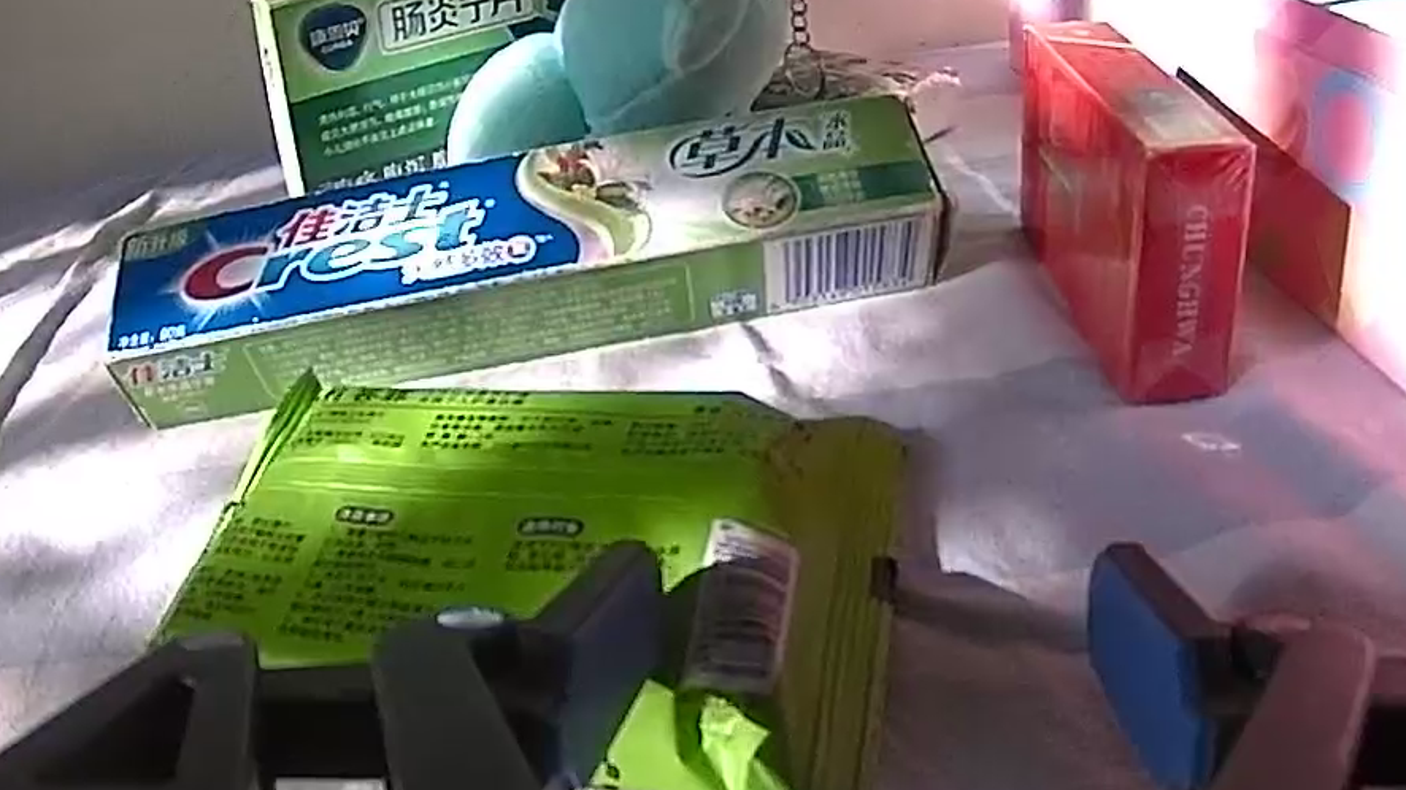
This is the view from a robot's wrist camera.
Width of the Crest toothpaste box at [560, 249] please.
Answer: About 0.047 m.
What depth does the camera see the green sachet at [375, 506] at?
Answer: Close to 0.183 m.
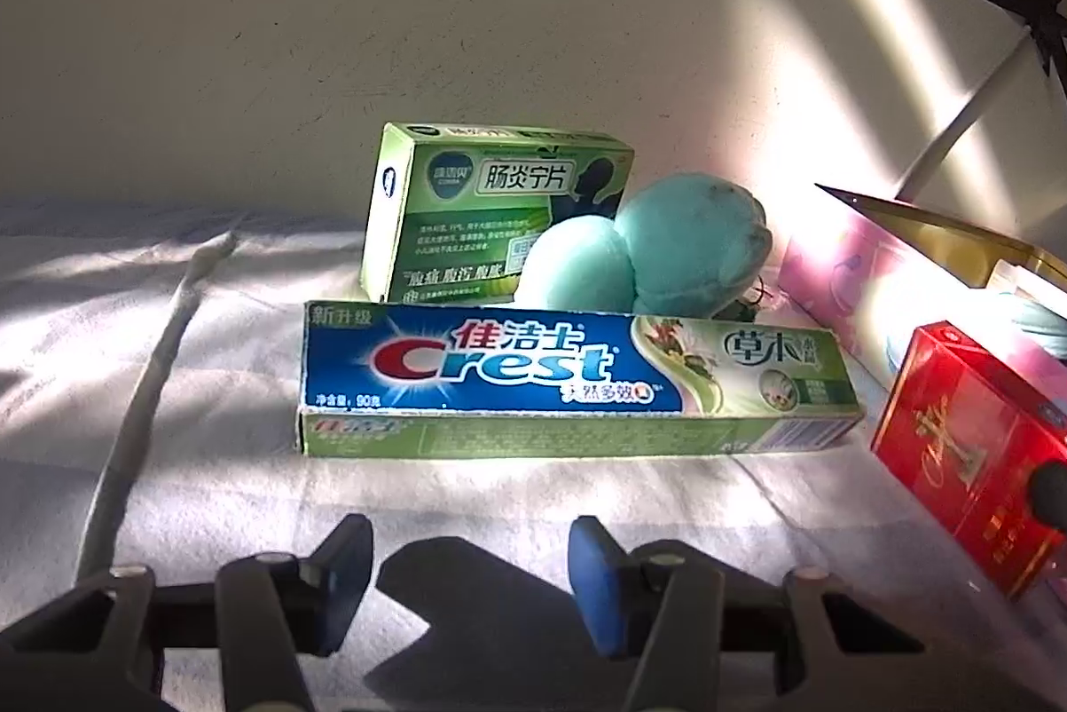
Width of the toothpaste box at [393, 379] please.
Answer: About 0.046 m.
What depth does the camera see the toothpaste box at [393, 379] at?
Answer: Close to 0.188 m.
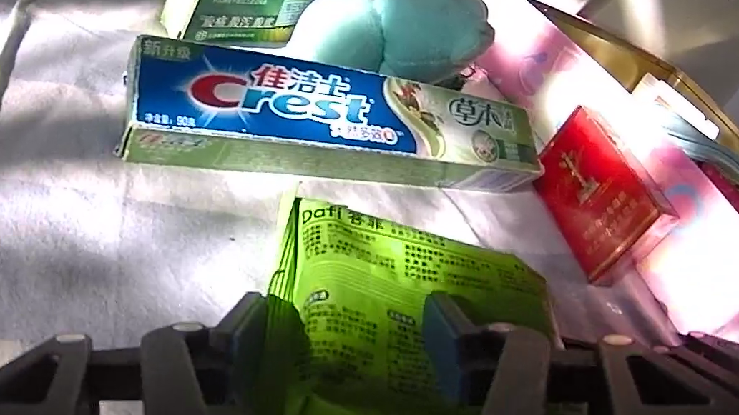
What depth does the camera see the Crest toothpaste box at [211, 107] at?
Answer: Close to 0.185 m.
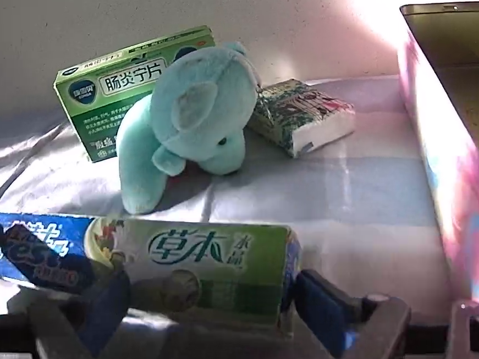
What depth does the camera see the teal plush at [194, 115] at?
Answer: Close to 0.206 m.
